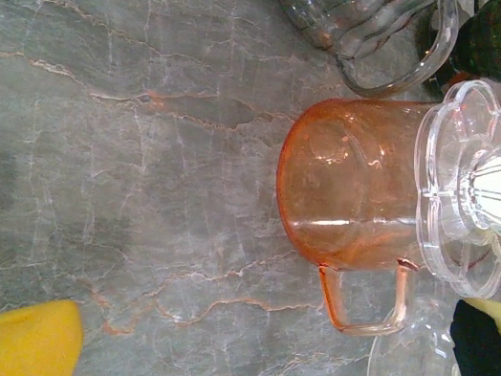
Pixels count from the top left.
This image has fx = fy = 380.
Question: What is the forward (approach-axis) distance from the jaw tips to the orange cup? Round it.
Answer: around 9 centimetres

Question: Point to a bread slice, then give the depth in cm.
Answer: no bread slice in view

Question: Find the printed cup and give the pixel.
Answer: no printed cup visible

